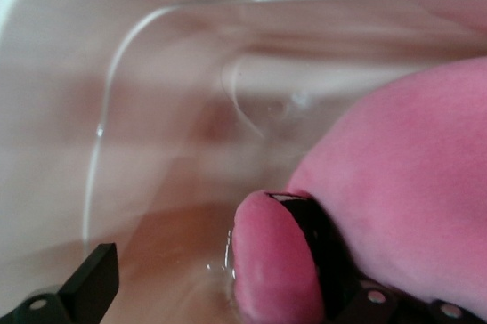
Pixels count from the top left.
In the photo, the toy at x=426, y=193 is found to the right of the gripper.
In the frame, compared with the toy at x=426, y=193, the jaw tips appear lower.
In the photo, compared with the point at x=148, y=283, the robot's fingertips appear higher.
